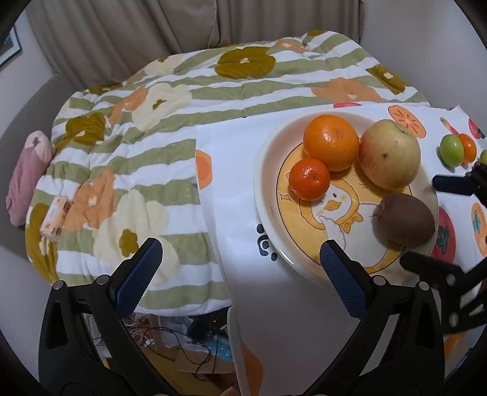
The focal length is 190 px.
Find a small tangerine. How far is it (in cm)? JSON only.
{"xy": [309, 179], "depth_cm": 14.5}
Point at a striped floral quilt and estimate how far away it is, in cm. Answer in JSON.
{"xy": [146, 143], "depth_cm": 54.7}
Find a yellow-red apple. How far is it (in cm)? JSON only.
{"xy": [390, 154], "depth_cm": 12.3}
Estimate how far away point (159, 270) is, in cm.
38.4
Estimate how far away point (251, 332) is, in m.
0.118
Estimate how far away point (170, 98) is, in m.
0.622
